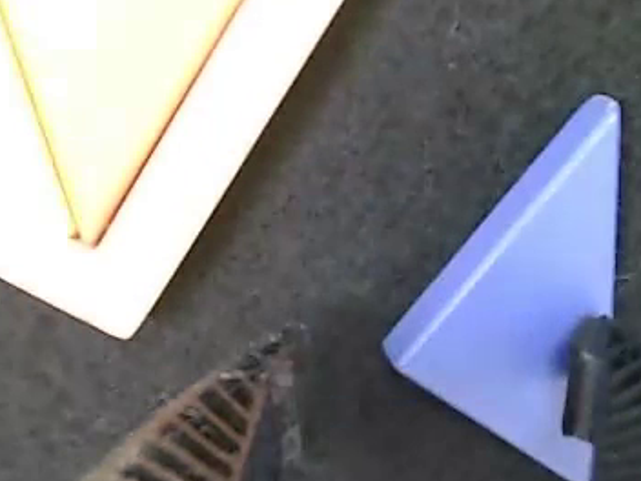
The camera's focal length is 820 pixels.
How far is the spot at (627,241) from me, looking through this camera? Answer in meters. 0.118 m
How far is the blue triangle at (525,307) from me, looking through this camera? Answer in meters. 0.116 m
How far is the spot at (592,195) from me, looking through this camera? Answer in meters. 0.111 m
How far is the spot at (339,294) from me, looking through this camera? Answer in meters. 0.122 m
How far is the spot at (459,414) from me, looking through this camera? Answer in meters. 0.130 m
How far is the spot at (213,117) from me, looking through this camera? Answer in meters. 0.108 m
